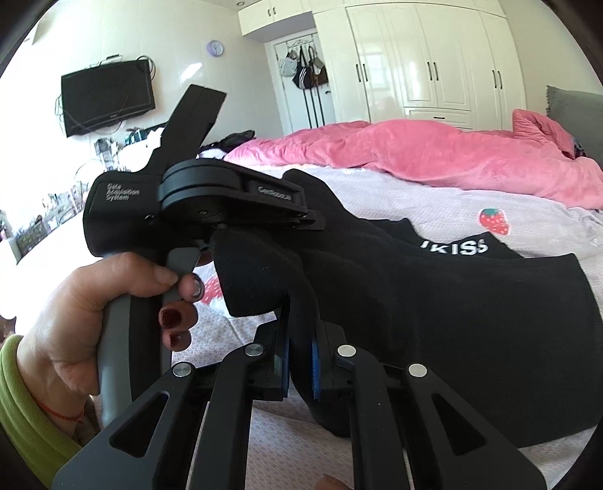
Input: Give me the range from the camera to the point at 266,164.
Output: 833 millimeters.
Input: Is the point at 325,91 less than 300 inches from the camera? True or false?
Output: True.
